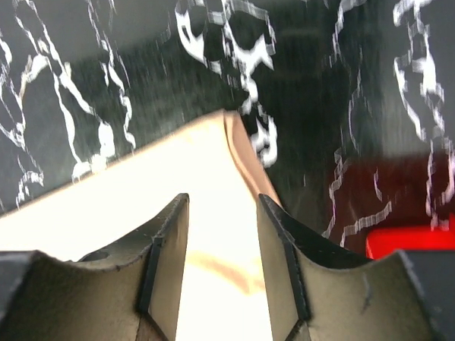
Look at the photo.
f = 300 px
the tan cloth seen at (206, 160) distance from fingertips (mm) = 48
